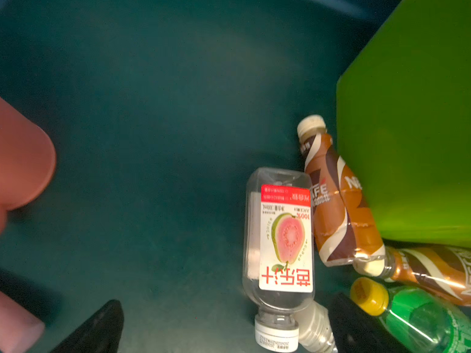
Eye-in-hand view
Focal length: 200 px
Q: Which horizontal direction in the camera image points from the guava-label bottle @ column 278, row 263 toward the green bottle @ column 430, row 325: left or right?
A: Right.
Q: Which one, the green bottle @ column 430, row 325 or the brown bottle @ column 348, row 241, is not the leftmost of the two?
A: The green bottle.
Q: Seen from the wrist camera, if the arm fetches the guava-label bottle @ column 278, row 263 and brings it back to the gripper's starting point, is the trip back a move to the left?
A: Yes.
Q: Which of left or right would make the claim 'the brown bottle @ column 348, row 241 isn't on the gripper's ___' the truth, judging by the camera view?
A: Left.
